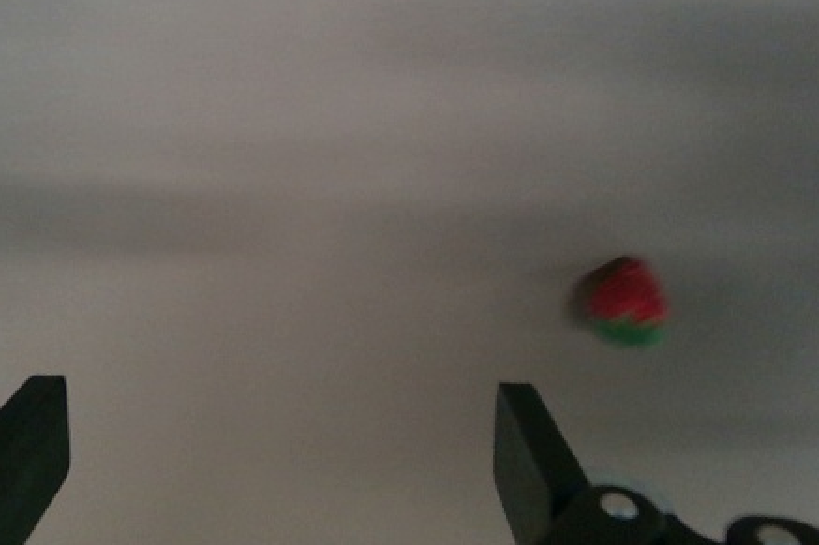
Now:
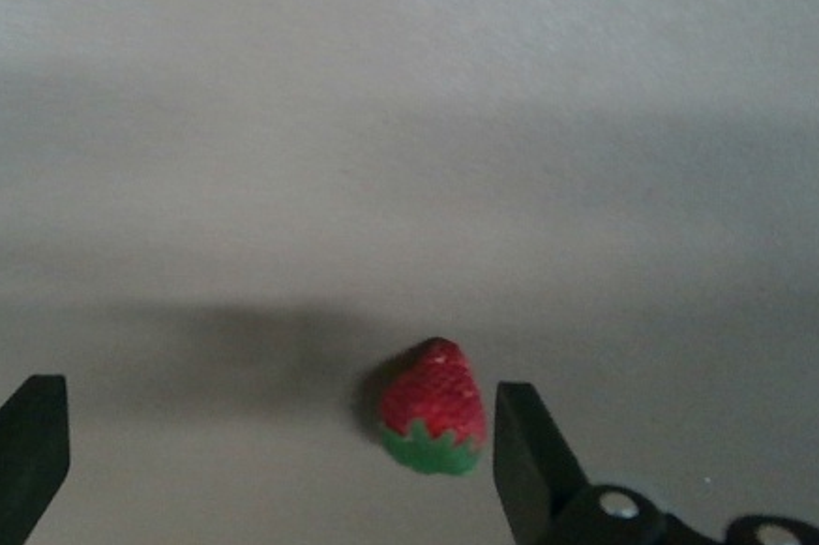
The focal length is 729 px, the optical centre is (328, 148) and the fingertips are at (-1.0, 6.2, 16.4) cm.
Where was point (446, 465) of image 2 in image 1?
[646, 340]
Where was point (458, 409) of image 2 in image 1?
[654, 304]
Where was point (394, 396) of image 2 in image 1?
[603, 296]
